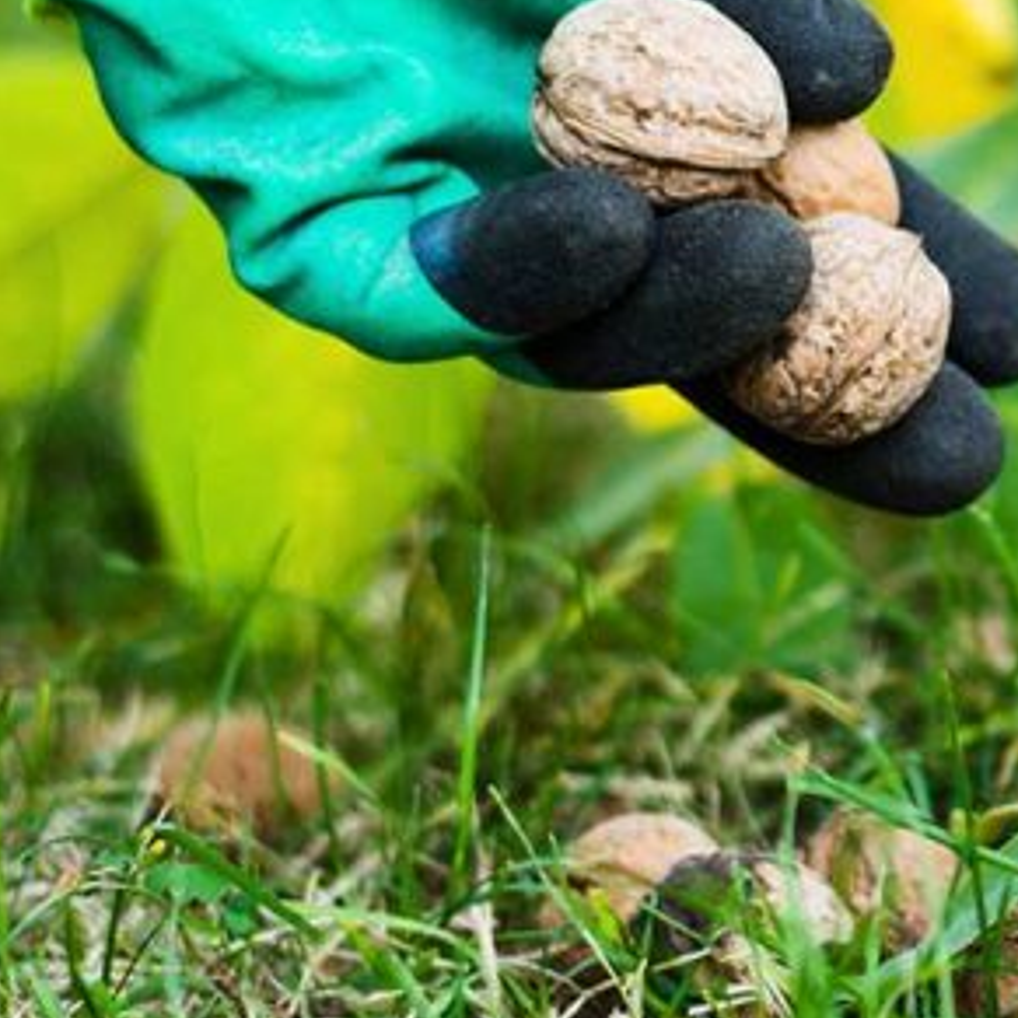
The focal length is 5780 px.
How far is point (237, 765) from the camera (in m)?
1.01
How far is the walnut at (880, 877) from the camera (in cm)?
94.2
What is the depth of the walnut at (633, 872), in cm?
94.5
